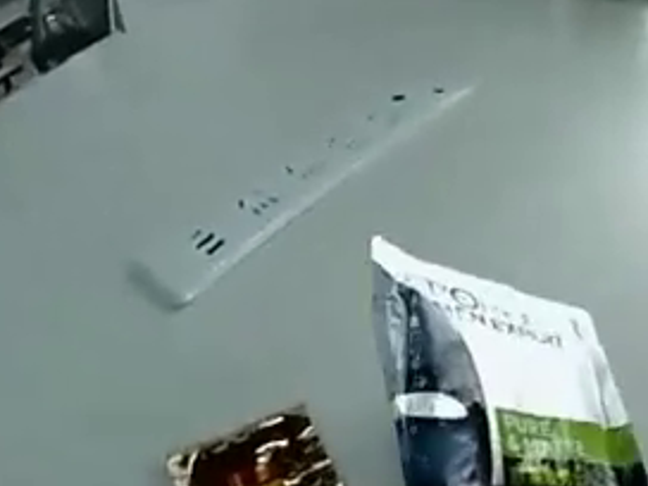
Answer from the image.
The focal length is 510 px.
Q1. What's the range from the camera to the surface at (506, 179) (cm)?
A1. Estimated at 29.6 cm.

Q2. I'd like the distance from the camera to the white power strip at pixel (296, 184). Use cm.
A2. 31.9 cm from the camera.

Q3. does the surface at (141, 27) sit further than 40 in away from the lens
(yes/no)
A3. no

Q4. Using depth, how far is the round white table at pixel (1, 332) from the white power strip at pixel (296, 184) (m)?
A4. ~0.212 m

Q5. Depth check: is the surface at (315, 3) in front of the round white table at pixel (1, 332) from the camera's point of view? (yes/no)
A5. no

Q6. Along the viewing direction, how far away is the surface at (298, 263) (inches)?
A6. The camera is 10.4 in from the surface at (298, 263).

